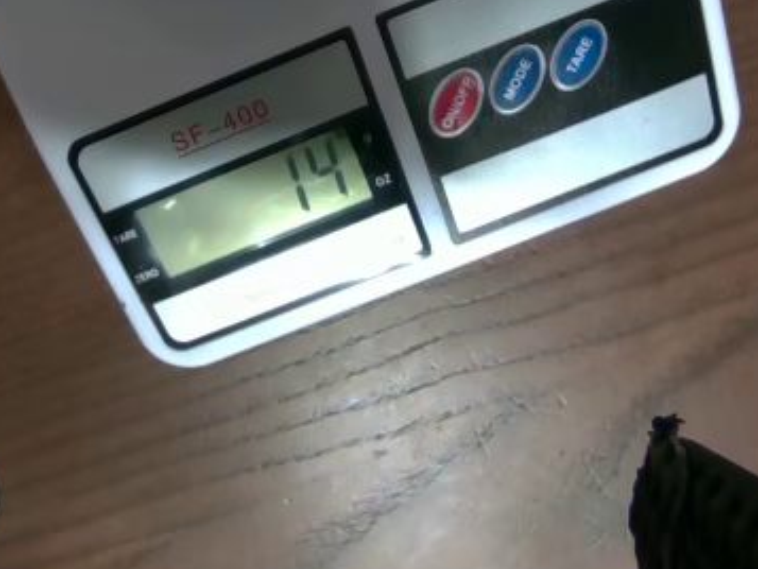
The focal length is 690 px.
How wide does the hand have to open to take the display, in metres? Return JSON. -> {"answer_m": 0.018}
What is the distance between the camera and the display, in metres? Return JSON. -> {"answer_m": 0.157}
